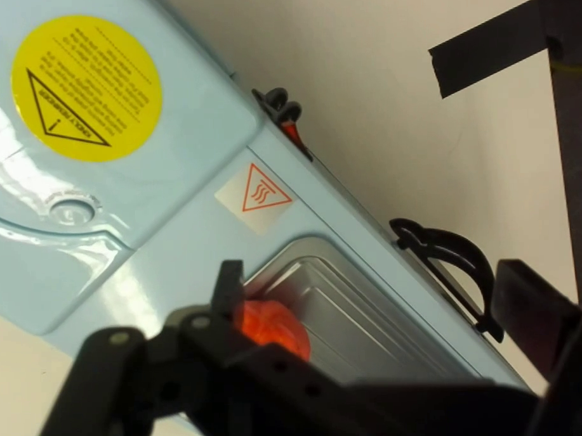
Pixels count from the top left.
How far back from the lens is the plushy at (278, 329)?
around 256 millimetres
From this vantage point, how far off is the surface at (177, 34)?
around 209 millimetres
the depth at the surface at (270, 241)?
around 262 millimetres
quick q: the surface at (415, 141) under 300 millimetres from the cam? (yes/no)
no
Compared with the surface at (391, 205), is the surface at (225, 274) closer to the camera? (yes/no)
yes
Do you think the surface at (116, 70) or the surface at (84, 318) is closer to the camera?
the surface at (116, 70)
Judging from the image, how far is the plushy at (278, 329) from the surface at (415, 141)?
around 291 millimetres
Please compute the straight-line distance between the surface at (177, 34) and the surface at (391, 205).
around 340 millimetres
